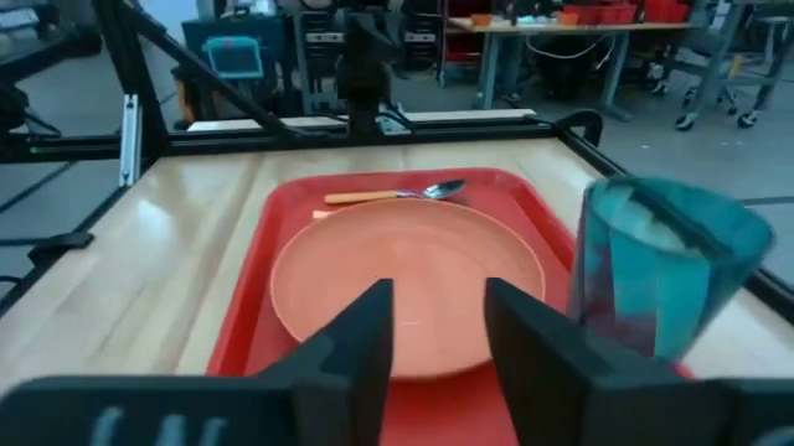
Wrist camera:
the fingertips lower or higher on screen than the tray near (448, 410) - Higher
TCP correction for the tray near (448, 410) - 2.4 centimetres to the right, then 16.7 centimetres down
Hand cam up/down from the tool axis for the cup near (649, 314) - Down
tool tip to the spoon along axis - 42.2 centimetres
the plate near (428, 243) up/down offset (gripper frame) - 11.2 centimetres down
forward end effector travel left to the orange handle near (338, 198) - 40.0 centimetres
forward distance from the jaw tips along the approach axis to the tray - 12.2 centimetres
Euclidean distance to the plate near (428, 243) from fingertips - 31.6 centimetres
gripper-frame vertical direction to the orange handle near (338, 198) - Down
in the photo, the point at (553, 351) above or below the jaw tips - Below
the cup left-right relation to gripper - Right
